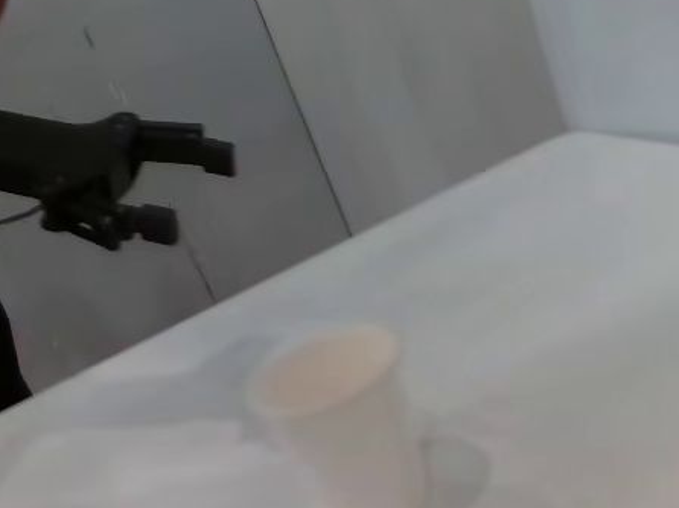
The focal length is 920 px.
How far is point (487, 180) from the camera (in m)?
0.848
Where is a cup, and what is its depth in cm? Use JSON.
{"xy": [323, 411], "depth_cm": 39.8}
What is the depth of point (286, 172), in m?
1.909
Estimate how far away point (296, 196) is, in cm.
192.1
